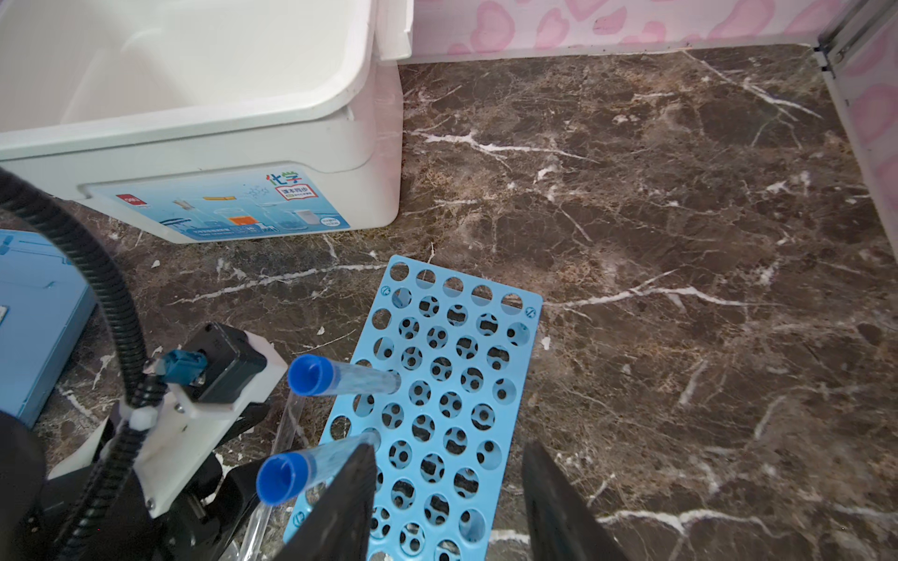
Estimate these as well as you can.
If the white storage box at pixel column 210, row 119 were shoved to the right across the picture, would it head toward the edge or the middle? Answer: the middle
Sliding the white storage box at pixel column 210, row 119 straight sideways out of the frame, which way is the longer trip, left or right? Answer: right
